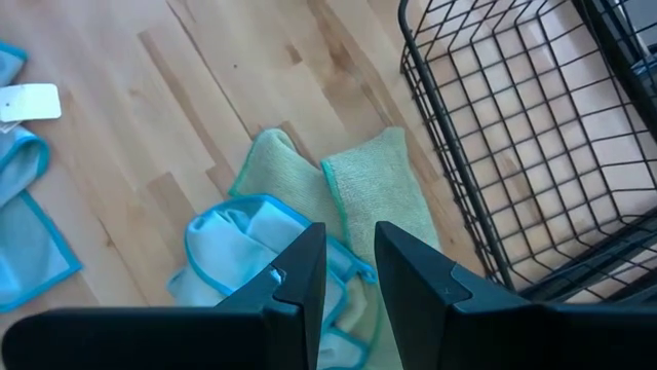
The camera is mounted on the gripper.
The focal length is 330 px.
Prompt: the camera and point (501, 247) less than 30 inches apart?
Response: yep

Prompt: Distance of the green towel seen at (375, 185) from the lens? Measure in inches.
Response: 11.3

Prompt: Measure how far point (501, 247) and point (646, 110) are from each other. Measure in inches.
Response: 8.0

